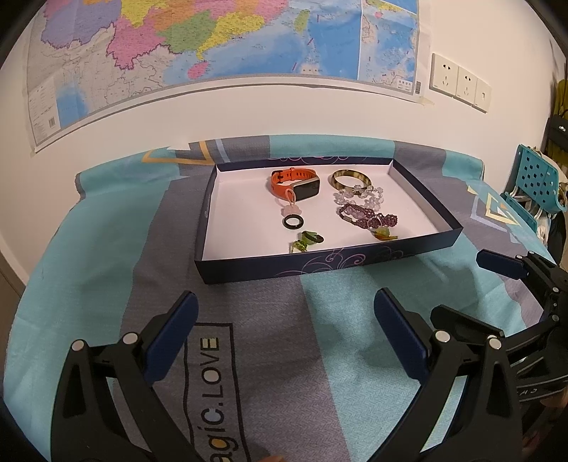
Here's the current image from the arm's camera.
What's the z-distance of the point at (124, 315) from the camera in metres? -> 0.146
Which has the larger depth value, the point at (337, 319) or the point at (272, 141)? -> point at (272, 141)
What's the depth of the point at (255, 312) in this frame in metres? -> 0.165
